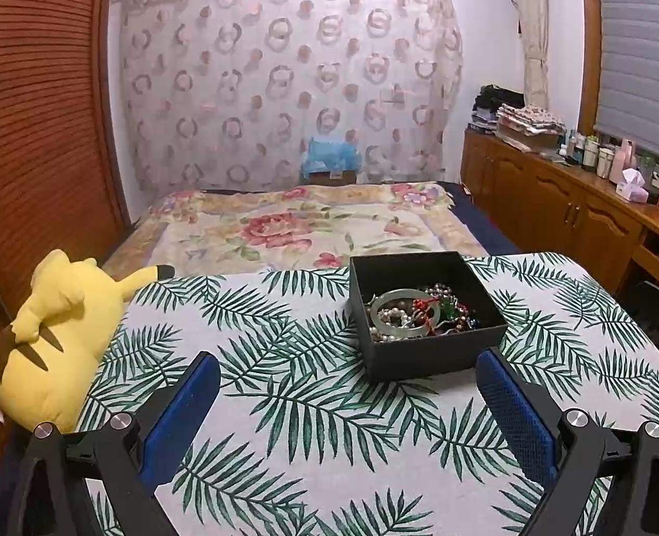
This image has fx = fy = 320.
Operator: For this image, determine the depth of pixel column 266, row 265. In millimeters, please. Digits only.
Robot: 960
Operator: Distance from pixel column 610, row 137 to pixel column 280, row 31 in millimeters? Digits only.
Robot: 2119
Operator: How much further from the camera does pixel column 99, row 169 appear to be than pixel column 258, row 282 in millimeters? Digits only.
Robot: 552
Operator: How far is pixel column 280, row 31 from where the picture was taken in millimeters? Digits only.
Robot: 1575
Operator: what is distance of pixel column 449, row 170 to the camera
In millimeters, please. Digits only.
Robot: 2179
